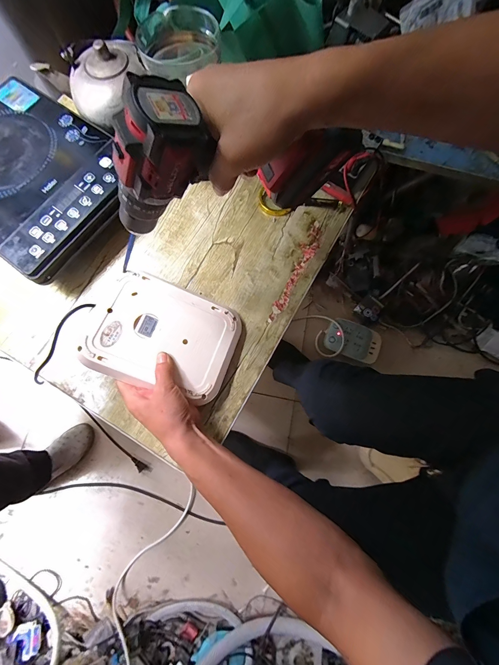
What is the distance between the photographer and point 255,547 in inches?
12.47

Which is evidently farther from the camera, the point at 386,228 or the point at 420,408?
the point at 386,228

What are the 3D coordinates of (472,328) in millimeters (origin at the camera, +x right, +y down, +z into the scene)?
(749, -13, 954)

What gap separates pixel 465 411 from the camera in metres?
0.41

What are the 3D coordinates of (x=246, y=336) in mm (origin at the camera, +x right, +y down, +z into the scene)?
(-5, 6, 479)

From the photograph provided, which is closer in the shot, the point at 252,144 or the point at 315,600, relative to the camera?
the point at 252,144

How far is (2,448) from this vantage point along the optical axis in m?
0.88

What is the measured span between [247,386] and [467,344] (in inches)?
34.61

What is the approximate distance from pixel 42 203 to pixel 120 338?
28.0cm

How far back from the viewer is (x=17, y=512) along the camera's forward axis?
83.9 cm

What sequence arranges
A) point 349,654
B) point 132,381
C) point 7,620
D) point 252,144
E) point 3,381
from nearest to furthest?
1. point 252,144
2. point 349,654
3. point 132,381
4. point 7,620
5. point 3,381

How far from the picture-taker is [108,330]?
410mm

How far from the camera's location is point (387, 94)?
0.700ft

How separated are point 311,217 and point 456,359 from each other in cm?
77.0

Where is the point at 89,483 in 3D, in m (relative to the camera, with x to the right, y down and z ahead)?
(-0.480, 0.454, 0.853)

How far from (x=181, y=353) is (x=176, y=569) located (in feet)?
2.44

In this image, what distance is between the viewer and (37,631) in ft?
2.46

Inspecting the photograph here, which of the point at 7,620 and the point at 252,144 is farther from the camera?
the point at 7,620

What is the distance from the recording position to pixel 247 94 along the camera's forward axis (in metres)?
0.21

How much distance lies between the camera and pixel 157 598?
77.6cm

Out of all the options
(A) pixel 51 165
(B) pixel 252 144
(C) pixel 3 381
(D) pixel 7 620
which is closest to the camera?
(B) pixel 252 144

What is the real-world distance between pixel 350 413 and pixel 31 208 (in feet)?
2.00

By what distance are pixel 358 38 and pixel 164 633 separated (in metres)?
1.48
